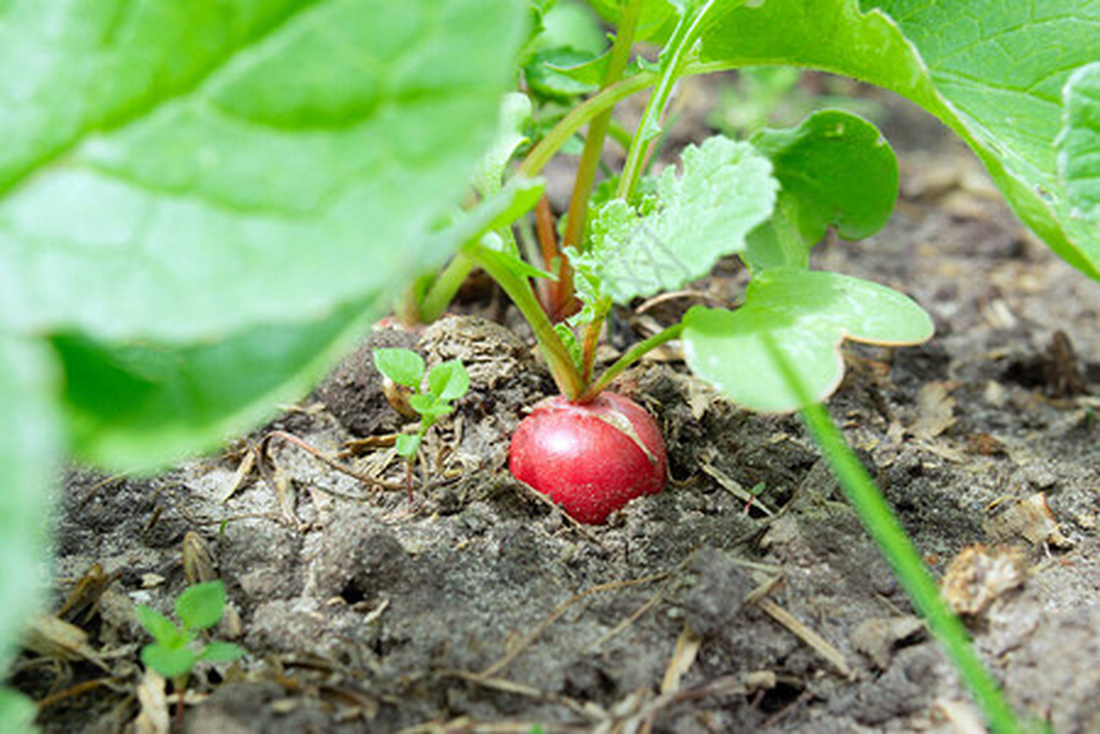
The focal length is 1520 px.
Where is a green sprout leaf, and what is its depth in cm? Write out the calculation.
Pixel: (795, 333)
Endpoints: (688, 360), (922, 309)
Span in pixels = sqrt((922 - 688)^2 + (360 - 309)^2) = 239 px
Actual span ≈ 3.8 cm
Distance = focal length * actual span / span in pixels = 1520 * 3.8 / 239 = 24.2 cm
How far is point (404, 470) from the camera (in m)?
0.282
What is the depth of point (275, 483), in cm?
28.0
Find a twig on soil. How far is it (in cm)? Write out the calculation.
Pixel: (558, 615)
Endpoints: (468, 674), (668, 573)
Span in pixels = sqrt((668 - 468)^2 + (674 - 573)^2) = 224 px
Actual span ≈ 3.5 cm
Distance = focal length * actual span / span in pixels = 1520 * 3.5 / 224 = 23.8 cm
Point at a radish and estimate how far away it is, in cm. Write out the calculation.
Pixel: (590, 453)
Endpoints: (509, 448), (666, 461)
Span in pixels = sqrt((666 - 509)^2 + (461 - 448)^2) = 158 px
Actual span ≈ 2.8 cm
Distance = focal length * actual span / span in pixels = 1520 * 2.8 / 158 = 26.9 cm
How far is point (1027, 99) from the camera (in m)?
0.275
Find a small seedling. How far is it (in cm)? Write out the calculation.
Pixel: (416, 395)
Endpoints: (409, 475), (416, 353)
Span in pixels = sqrt((416 - 409)^2 + (475 - 353)^2) = 122 px
Actual span ≈ 2.1 cm
Distance = focal length * actual span / span in pixels = 1520 * 2.1 / 122 = 26.2 cm
